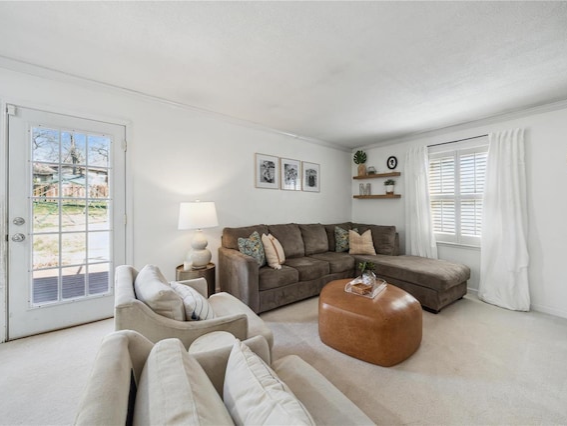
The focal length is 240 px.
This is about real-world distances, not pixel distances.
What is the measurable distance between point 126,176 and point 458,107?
4.00m

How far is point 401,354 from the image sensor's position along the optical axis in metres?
1.89

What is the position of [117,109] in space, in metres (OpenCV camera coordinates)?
(-1.79, -1.12, 2.71)

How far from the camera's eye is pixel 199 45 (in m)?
1.91

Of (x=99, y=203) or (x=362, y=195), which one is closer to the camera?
(x=99, y=203)

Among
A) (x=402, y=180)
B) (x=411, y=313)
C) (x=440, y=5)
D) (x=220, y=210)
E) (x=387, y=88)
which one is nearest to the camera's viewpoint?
(x=440, y=5)

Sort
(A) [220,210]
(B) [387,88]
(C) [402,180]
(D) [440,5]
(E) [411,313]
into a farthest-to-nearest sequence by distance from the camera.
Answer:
1. (C) [402,180]
2. (A) [220,210]
3. (B) [387,88]
4. (E) [411,313]
5. (D) [440,5]

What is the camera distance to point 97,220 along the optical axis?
8.66 feet

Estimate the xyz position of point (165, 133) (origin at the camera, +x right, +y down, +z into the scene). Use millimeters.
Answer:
(-1417, -961, 2992)

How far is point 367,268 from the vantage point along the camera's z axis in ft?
7.78

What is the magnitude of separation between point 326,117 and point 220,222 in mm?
2101

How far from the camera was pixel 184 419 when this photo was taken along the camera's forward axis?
1.86 ft

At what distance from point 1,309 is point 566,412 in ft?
14.2

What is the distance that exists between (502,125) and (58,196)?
520cm

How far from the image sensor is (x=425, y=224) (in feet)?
12.4

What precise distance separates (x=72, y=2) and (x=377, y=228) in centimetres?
417

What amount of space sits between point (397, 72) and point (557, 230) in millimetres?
2652

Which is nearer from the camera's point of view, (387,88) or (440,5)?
(440,5)

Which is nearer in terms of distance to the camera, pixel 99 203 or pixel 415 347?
pixel 415 347

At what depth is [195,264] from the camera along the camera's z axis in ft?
9.59

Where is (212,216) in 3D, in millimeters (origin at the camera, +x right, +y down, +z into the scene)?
(-842, 40, 2934)

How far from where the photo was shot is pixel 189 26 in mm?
1717

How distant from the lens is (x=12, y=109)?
226 cm
